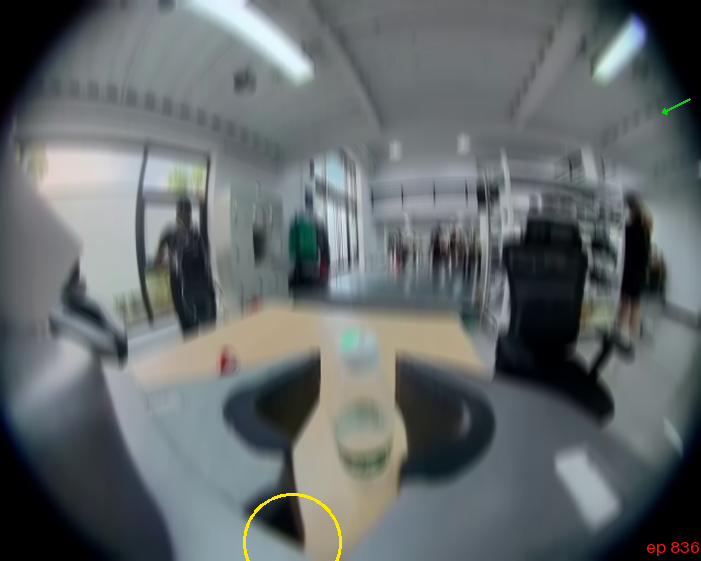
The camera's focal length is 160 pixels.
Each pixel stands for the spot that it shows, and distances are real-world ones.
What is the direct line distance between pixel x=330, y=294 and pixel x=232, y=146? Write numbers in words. two hundred seventy-two centimetres
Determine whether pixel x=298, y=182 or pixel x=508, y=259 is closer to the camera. pixel x=508, y=259
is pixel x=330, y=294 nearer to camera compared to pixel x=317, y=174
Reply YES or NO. YES
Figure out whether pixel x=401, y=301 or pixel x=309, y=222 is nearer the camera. pixel x=401, y=301
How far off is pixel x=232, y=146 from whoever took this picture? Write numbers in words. one hundred sixty-four centimetres
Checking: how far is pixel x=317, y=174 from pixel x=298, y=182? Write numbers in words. ninety-seven centimetres
